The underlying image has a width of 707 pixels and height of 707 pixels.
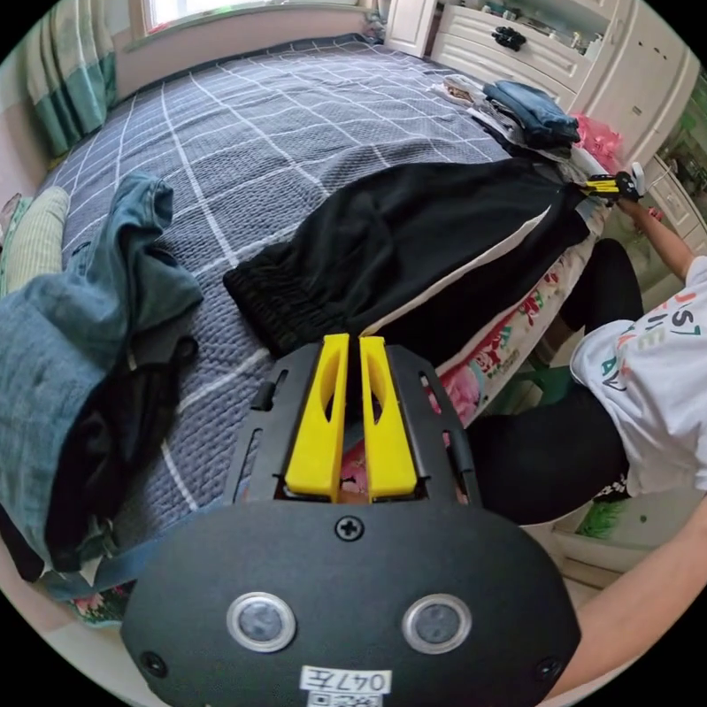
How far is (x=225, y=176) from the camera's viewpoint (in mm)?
415

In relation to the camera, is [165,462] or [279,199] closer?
[165,462]

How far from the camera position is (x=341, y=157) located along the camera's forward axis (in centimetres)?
45.4

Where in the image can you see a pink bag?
(598, 140)

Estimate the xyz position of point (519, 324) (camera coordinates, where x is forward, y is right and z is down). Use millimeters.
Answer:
(384, 297, -48)

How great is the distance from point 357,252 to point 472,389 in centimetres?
26.5

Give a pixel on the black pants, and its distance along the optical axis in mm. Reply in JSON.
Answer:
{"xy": [421, 250], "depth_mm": 382}

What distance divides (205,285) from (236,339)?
114mm

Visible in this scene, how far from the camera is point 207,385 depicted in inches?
11.20

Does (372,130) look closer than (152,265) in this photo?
No

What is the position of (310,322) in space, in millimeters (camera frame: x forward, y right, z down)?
(278, -49, -35)

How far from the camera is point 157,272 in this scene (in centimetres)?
25.7

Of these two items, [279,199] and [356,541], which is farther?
[279,199]

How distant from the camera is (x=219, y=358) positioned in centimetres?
29.8

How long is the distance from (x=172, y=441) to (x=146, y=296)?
192 millimetres

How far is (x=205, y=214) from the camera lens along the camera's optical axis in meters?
0.382

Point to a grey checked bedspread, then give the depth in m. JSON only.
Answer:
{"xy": [280, 118], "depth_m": 0.524}

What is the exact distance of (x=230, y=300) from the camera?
12.86 inches

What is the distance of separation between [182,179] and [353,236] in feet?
1.514

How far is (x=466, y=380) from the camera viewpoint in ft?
1.125
